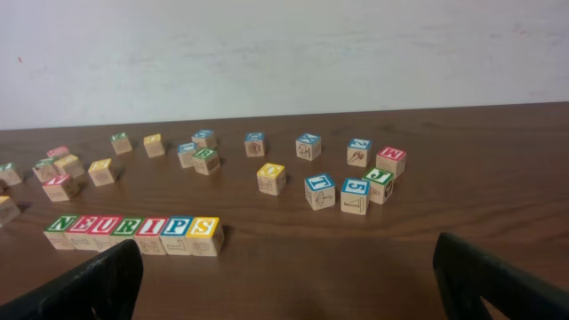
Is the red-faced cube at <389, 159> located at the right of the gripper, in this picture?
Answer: yes
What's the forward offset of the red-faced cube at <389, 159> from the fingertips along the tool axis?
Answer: 0.282 metres more.
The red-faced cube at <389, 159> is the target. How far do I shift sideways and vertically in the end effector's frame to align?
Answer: Move the gripper 0.144 metres right and 0.091 metres down.
